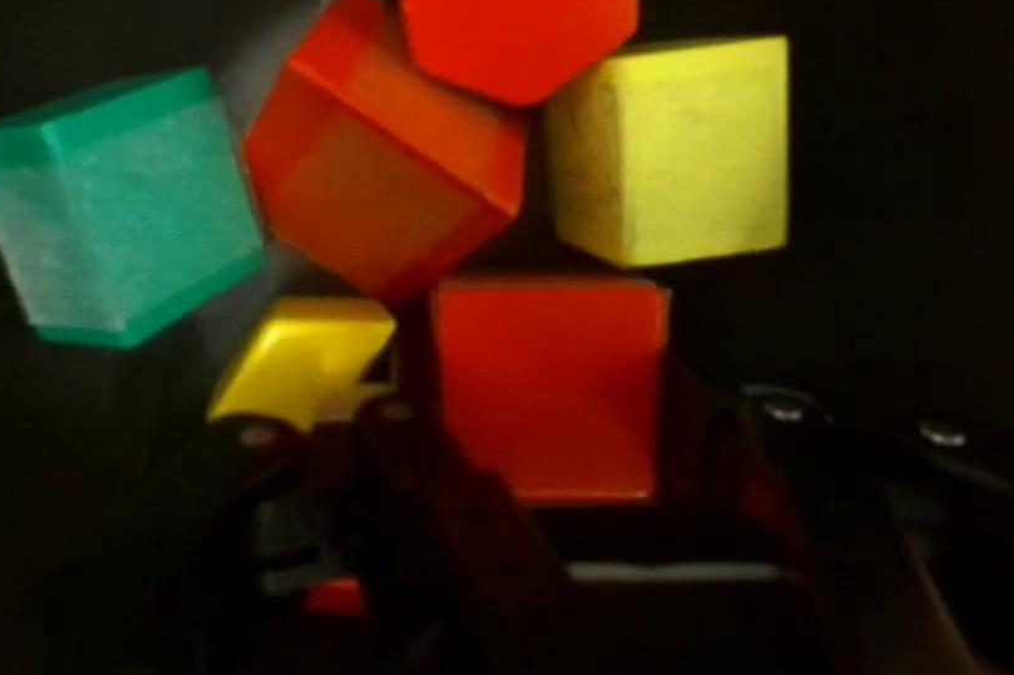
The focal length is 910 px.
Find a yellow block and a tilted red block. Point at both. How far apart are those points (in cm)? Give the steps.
Yellow block: at (695, 155), depth ≈ 13.4 cm
Tilted red block: at (380, 147), depth ≈ 13.4 cm
Difference in the image plane ≈ 4.7 cm
Depth difference = 13.4 - 13.4 = 0.0 cm
Total distance = √(difference in the image plane² + depth difference²) = √(4.7² + 0.0²) = 4.7 cm
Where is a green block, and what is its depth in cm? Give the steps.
Pixel: (132, 216)
Opposite edges: (1, 255), (241, 174)
Size in pixels = √((241 - 1)² + (255 - 174)²) = 253 px
True size ≈ 3.8 cm
Depth = focal length · true size / size in pixels = 910 · 3.8 / 253 = 13.7 cm
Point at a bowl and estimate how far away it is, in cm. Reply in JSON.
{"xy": [986, 155], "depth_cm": 13.2}
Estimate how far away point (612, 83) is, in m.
0.13
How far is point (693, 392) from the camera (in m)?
0.14
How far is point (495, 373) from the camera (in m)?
0.15
